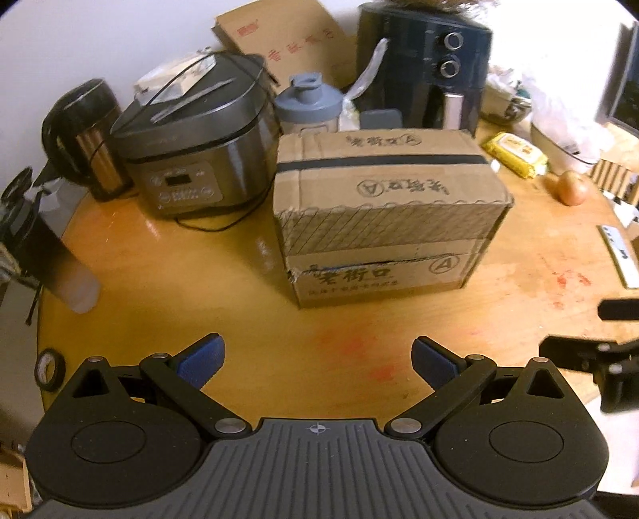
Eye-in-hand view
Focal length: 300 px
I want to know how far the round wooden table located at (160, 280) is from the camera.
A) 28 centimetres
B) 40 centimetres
B
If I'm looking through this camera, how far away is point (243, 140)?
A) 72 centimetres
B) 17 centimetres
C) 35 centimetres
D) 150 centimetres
C
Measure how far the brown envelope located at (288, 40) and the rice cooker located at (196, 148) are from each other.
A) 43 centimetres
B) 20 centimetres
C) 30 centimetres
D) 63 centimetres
A
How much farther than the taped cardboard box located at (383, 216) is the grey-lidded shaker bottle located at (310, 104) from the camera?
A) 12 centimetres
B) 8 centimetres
B
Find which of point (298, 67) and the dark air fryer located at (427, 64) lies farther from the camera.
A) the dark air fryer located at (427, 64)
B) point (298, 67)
B
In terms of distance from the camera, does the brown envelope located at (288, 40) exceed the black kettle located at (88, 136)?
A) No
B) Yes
B
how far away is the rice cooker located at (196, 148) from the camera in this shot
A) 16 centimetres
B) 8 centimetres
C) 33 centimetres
C
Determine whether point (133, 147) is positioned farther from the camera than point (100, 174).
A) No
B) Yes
A
